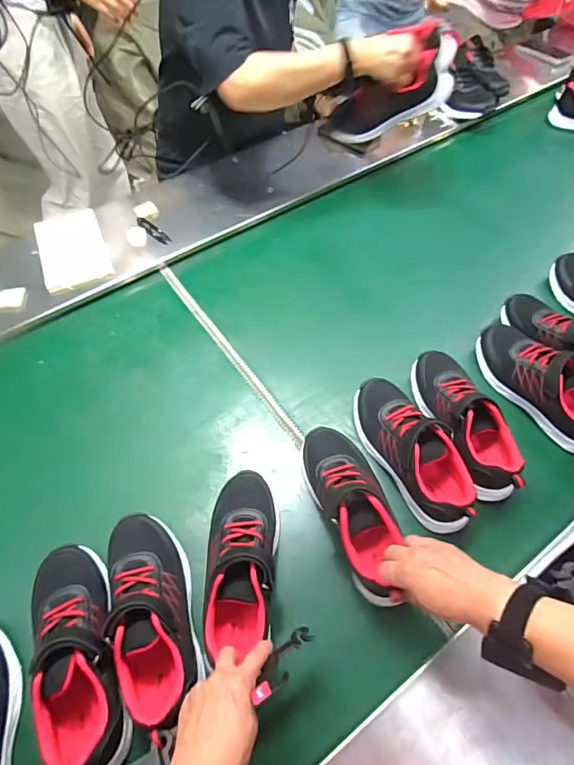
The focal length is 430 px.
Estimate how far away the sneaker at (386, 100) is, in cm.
86.8
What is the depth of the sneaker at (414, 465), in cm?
61.5
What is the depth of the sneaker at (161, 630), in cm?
49.7
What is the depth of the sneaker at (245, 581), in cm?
54.0
